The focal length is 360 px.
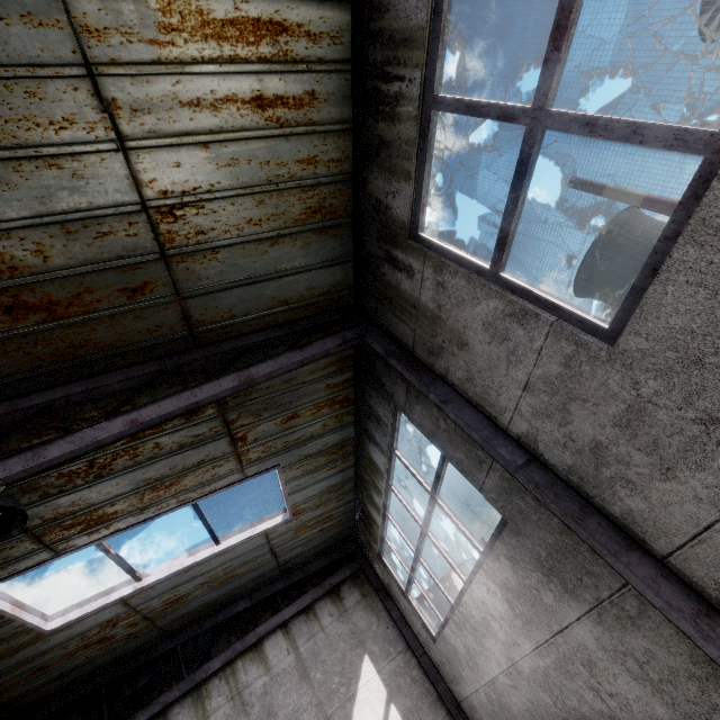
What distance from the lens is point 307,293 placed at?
15.3 feet

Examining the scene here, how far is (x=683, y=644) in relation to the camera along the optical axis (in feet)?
8.69

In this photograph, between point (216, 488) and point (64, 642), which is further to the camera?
point (64, 642)

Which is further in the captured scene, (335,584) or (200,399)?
(335,584)

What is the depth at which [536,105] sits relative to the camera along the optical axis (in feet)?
7.32

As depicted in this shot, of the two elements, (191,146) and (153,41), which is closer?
(153,41)

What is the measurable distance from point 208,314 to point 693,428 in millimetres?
4352

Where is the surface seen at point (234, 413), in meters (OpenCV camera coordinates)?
(-1.84, 0.79, 5.29)

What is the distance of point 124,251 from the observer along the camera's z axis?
3424 millimetres

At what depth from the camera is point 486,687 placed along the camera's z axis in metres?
6.07

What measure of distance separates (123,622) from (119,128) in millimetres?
8766

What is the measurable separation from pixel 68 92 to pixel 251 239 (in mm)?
1720

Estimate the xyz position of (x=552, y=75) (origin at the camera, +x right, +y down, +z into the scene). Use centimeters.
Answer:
(112, -166, 210)

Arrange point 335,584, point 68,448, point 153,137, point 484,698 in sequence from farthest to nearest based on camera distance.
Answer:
point 335,584 > point 484,698 > point 68,448 > point 153,137

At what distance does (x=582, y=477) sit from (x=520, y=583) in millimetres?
2049

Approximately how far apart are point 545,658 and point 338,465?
4.37 metres

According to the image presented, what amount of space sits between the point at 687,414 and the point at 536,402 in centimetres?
100

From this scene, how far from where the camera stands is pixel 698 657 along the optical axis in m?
2.59

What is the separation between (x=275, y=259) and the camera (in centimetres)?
417

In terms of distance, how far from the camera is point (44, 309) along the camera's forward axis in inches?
134

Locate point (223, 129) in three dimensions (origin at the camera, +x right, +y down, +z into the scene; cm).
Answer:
(-123, -206, 323)

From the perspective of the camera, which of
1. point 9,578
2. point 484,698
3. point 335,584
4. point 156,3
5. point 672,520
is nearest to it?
point 672,520

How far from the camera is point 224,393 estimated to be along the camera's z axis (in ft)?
12.6
